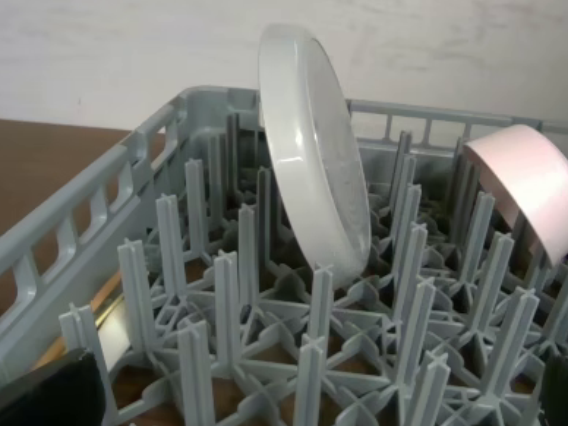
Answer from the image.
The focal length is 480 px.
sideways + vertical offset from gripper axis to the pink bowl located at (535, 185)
Right by 14.6 centimeters, down by 5.6 centimeters.
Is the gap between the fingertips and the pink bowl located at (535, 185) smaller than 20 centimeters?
No.
